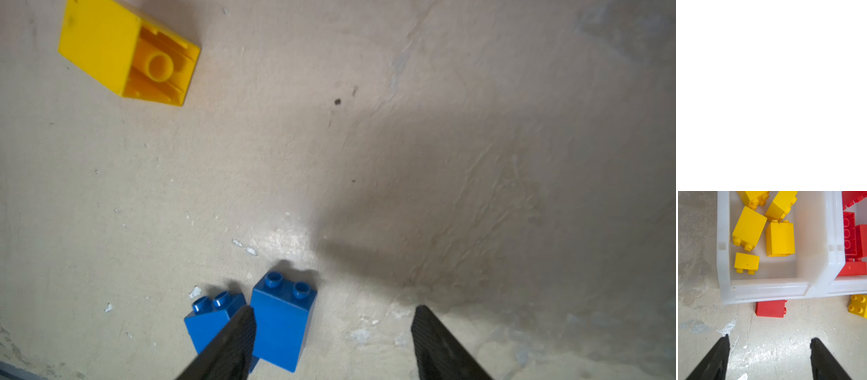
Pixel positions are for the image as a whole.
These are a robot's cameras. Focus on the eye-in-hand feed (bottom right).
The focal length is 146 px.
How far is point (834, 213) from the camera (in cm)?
15.7
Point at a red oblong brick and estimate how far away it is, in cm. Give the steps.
Pixel: (770, 309)
Edges: (755, 307), (785, 309)
Size in the image = √((785 - 755)² + (309 - 307)²) = 30 px
True size ≈ 4.1 cm
Distance = focal length · true size / size in the image = 146 · 4.1 / 30 = 20.0 cm
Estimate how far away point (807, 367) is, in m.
0.22
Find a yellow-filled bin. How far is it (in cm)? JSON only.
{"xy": [724, 205], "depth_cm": 13.3}
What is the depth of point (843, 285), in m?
0.19
